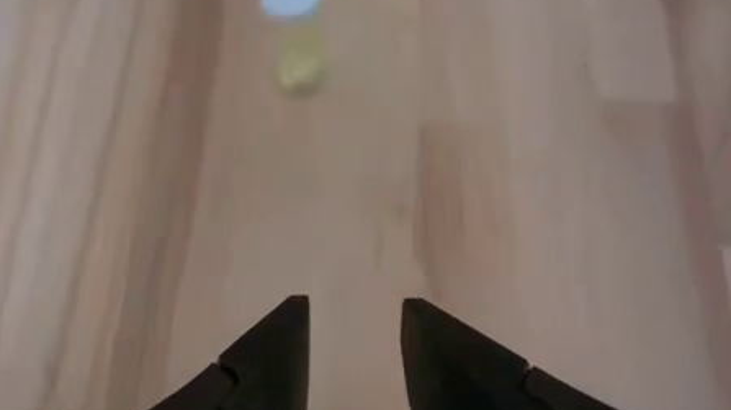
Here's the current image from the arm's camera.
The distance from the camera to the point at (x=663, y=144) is 28.3 centimetres.
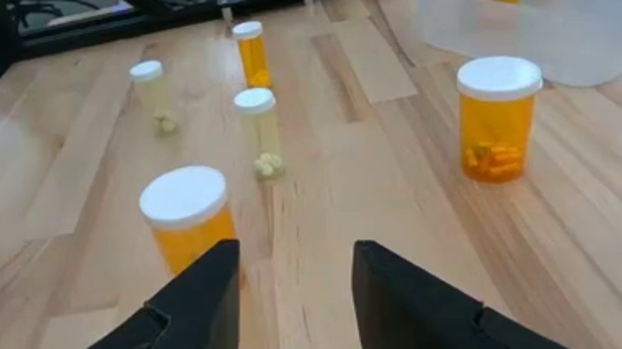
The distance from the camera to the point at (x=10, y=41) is 67.1 centimetres.
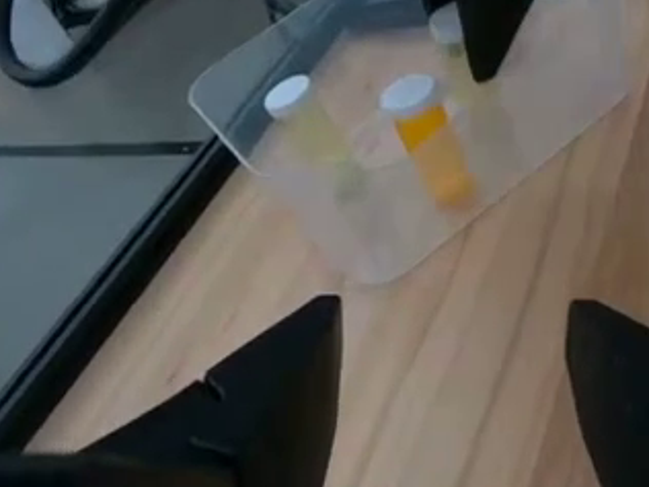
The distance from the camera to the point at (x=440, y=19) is 31.0 centimetres.
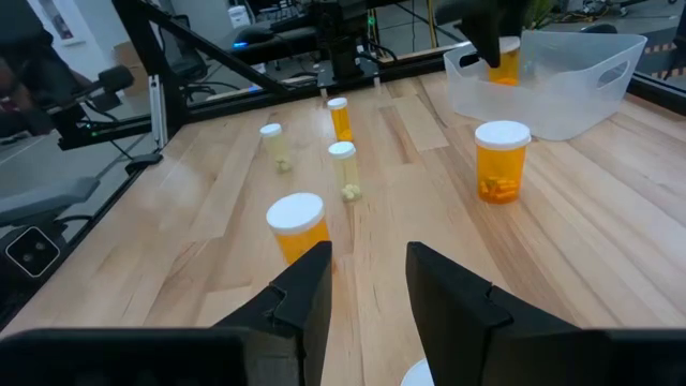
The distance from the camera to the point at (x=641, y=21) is 342.6 centimetres.
